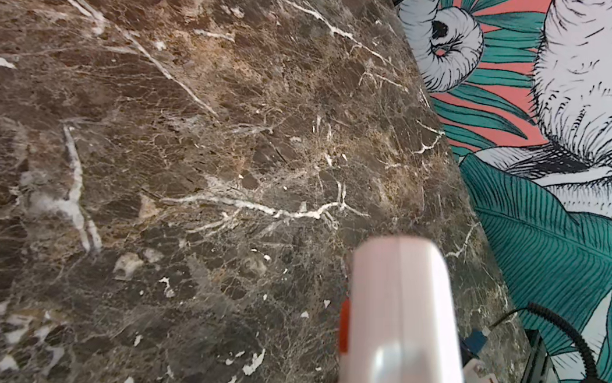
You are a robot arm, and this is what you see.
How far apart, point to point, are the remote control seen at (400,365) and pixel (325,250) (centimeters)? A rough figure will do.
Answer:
32 centimetres
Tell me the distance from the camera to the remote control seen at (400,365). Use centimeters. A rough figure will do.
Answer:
6 centimetres
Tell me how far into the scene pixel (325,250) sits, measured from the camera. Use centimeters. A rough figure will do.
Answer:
38 centimetres
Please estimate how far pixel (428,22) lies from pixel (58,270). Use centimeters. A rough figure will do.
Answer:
78 centimetres
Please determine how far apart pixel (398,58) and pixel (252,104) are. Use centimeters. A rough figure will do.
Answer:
41 centimetres
